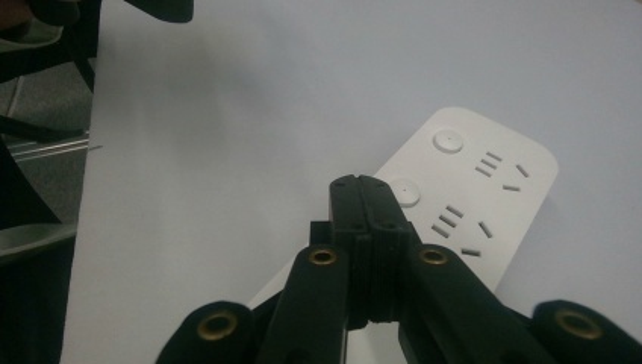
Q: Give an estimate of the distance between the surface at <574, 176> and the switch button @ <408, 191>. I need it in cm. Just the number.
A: 12.6
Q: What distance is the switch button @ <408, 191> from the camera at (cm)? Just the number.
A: 15.0
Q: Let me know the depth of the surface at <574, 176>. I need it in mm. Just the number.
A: 200
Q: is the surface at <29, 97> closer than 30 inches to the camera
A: No
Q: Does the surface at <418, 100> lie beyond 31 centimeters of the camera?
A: No
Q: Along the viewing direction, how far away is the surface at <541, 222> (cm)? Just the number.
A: 18.0
